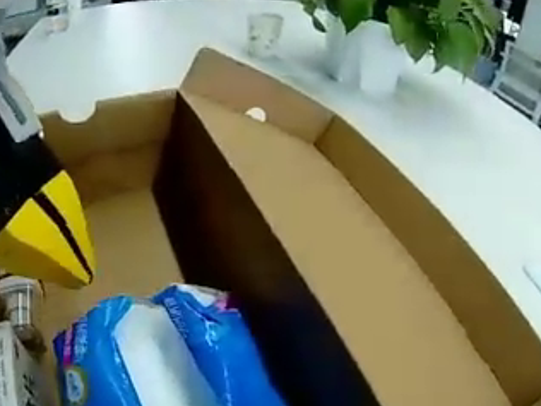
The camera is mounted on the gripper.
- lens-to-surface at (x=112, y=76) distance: 520 millimetres
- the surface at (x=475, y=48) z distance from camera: 450 millimetres
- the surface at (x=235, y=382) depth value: 120 millimetres
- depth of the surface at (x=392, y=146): 438 millimetres
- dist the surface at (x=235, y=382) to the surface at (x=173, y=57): 620 millimetres
